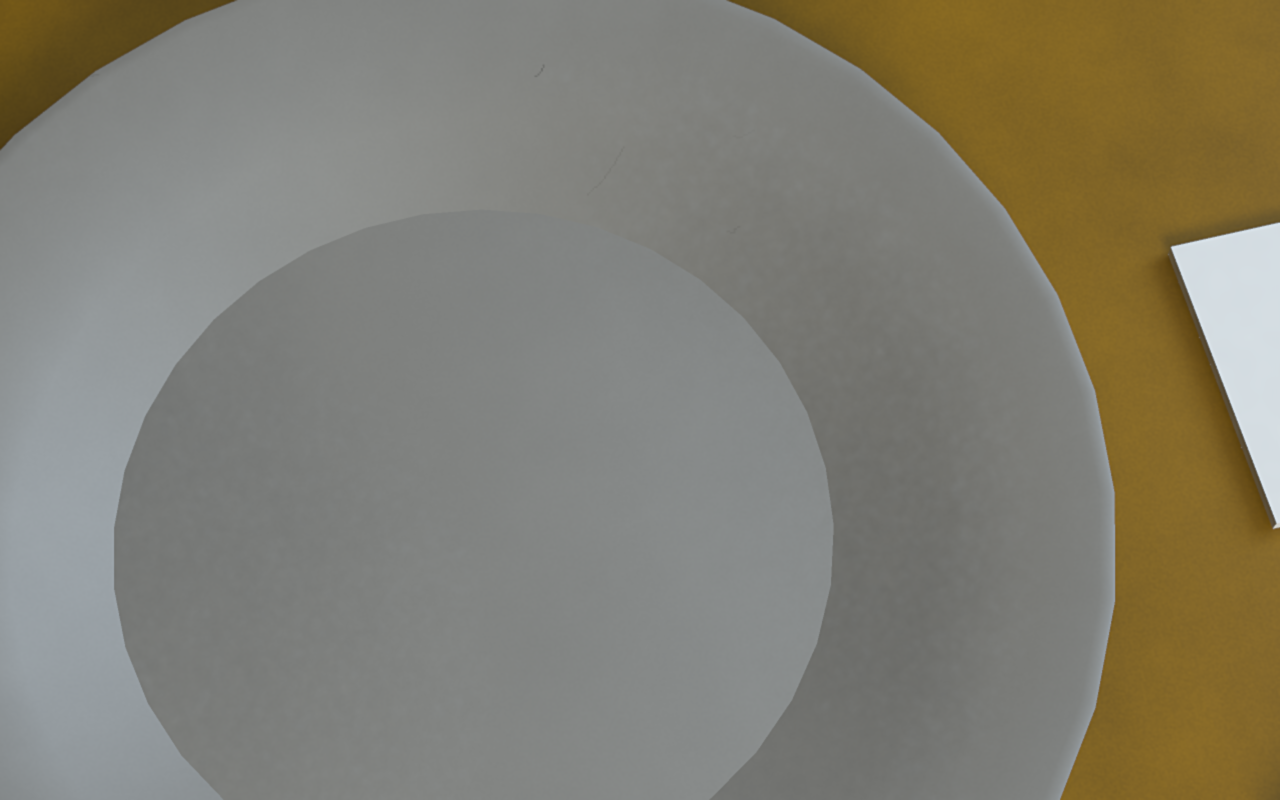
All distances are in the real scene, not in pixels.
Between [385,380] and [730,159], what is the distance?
8.8 cm

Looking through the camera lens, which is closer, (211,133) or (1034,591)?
(1034,591)

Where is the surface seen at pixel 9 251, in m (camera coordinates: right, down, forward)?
(-0.130, -0.031, 0.466)

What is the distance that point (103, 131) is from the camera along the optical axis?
1.560 ft

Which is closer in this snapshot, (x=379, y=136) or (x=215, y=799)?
(x=215, y=799)

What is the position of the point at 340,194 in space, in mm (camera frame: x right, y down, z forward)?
(-64, -44, 484)

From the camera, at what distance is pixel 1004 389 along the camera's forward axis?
0.456 m

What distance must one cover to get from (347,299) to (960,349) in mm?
129

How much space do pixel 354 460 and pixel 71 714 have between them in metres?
0.075

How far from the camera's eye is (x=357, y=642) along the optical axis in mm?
447

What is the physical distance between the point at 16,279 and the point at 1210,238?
0.830 feet

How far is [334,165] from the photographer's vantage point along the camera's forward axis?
19.07 inches

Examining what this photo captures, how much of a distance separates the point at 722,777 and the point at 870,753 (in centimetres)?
2.9

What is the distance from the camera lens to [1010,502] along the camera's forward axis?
1.468 feet

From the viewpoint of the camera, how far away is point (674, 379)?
1.542ft

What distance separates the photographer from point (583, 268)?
0.480 meters

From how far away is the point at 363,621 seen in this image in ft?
1.471

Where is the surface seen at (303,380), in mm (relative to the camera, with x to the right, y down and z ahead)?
(-70, -4, 469)

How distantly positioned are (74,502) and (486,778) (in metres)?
0.101

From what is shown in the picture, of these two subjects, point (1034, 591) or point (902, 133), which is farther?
point (902, 133)

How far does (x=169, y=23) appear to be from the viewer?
0.508 meters
